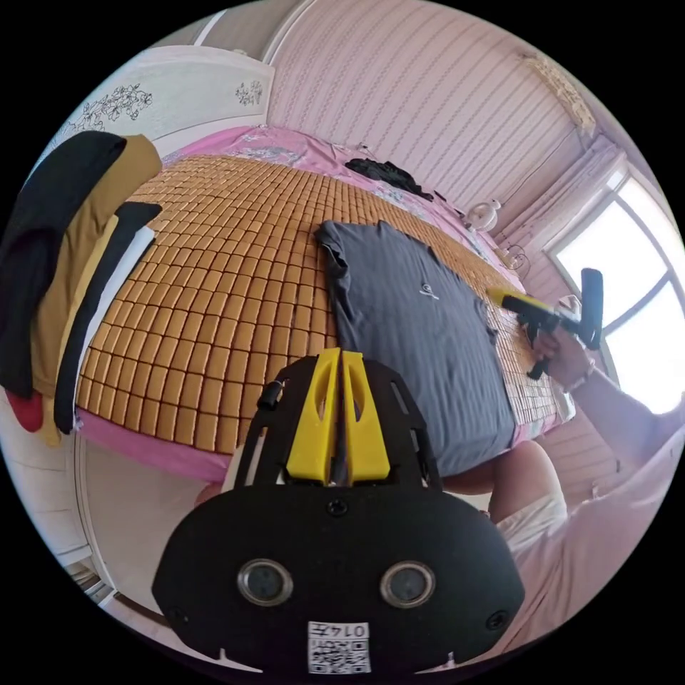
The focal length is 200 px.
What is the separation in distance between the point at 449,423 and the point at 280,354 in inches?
12.78

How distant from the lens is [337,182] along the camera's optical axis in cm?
65.1

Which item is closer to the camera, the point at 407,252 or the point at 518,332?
the point at 407,252

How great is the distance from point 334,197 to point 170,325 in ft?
2.060

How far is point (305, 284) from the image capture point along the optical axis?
0.336m

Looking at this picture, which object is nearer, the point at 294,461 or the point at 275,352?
the point at 294,461

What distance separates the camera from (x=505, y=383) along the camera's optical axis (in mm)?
498

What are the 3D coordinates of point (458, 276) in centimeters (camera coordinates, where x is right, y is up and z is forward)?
(42.6, 27.3, 65.1)

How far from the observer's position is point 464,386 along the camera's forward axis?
1.295 feet

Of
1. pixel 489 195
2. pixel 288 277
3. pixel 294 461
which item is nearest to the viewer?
pixel 294 461

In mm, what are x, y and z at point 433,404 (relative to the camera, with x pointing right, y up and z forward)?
(162, -100, 336)

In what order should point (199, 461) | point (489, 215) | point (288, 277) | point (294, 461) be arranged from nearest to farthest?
point (294, 461) < point (199, 461) < point (288, 277) < point (489, 215)

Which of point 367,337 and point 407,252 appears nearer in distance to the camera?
point 367,337

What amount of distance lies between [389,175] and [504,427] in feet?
4.668

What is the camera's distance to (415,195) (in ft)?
3.499

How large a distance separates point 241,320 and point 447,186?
2.452 m

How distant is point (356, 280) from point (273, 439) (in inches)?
14.55

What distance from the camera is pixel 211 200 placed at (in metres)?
0.357

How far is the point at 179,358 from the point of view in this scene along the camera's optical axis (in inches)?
8.38

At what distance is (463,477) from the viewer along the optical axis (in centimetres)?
55.5

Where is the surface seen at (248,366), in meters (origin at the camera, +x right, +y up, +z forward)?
(-0.128, -0.022, 0.250)

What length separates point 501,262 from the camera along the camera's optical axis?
131.5 centimetres

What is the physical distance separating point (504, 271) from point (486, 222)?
0.400 meters
